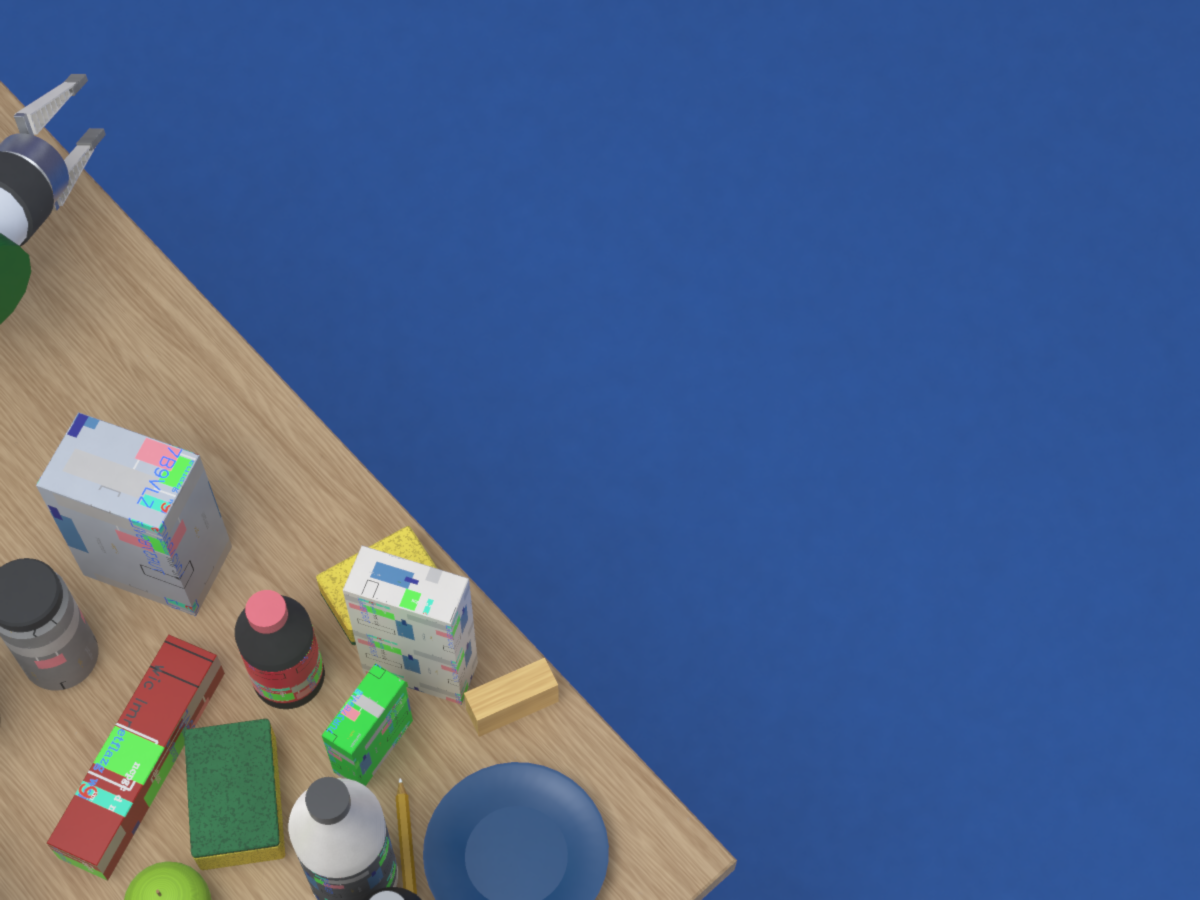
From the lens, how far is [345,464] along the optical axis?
1659 millimetres

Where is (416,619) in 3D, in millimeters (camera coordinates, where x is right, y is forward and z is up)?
(-135, 1425, -125)

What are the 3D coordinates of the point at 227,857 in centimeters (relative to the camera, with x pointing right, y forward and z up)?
(-28.3, 147.1, -30.9)

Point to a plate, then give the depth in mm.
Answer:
(516, 838), 1503 mm

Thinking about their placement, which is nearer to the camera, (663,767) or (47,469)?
(47,469)

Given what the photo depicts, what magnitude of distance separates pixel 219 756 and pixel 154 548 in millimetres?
168

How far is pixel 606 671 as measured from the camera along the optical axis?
243.8 cm

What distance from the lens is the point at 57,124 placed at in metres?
2.824

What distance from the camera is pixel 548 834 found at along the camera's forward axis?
1.505 metres

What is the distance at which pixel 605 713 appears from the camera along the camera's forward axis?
2.412 meters

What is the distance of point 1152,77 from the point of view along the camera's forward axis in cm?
289.7

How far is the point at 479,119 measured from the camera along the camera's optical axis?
2.841 meters

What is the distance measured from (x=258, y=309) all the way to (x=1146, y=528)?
4.050 ft

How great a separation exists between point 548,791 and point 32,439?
21.55 inches

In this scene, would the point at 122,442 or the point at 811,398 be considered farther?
the point at 811,398

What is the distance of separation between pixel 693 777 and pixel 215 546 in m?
0.959

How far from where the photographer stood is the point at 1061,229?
2.765 m

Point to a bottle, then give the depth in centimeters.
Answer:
[342, 840], 134.2 centimeters
